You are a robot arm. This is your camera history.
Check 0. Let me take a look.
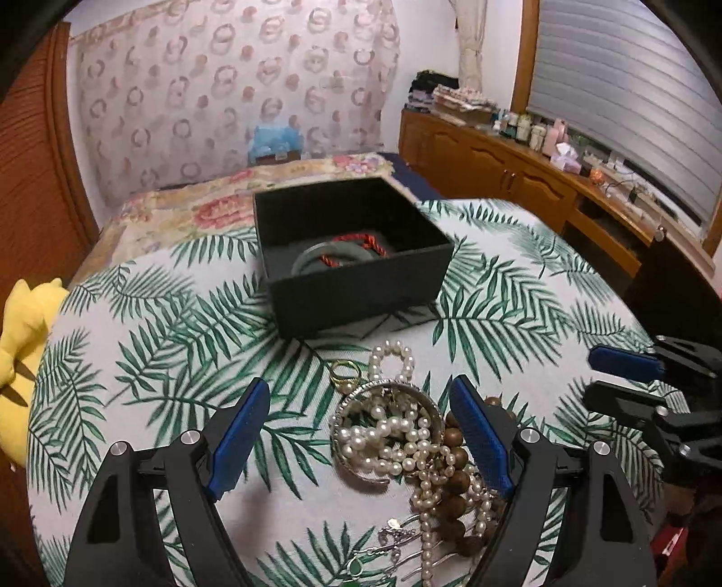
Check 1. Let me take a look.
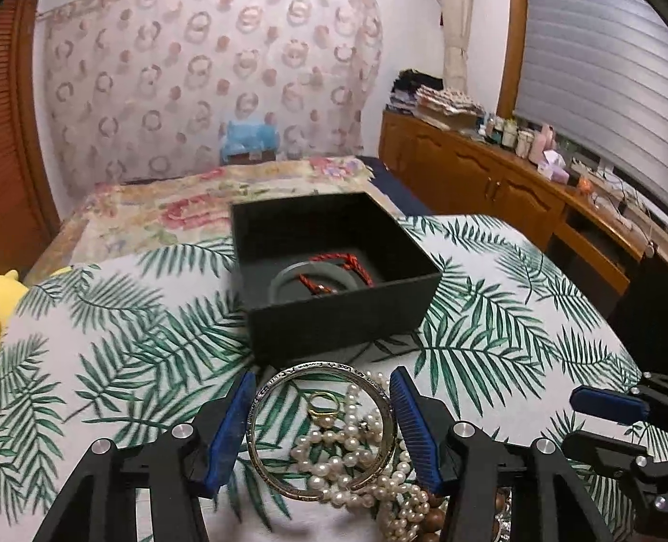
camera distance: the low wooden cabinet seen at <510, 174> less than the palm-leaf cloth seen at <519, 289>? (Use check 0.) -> nope
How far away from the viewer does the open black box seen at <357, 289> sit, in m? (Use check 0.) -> 0.176 metres
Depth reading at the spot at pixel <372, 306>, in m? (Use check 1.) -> 0.179 metres
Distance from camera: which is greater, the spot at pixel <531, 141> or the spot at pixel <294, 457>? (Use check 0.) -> the spot at pixel <531, 141>
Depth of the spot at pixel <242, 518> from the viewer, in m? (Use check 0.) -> 0.107 metres
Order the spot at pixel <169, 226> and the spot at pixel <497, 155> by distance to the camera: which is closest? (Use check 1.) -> the spot at pixel <169, 226>
